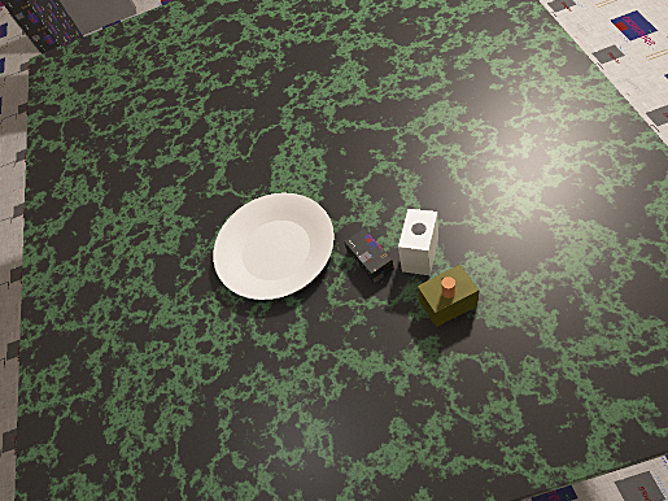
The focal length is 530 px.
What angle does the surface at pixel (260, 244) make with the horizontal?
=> About 0 degrees.
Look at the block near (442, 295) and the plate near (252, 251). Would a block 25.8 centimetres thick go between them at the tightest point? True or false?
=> False.
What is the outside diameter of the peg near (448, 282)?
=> About 1.9 centimetres.
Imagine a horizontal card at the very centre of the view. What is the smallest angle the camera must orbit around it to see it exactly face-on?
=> About 34 degrees.
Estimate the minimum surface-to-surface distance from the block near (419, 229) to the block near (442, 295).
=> About 3.1 centimetres.
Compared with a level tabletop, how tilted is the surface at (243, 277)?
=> About 22 degrees.
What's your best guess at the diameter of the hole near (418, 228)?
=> About 2.3 centimetres.
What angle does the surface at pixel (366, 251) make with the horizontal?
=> About 0 degrees.
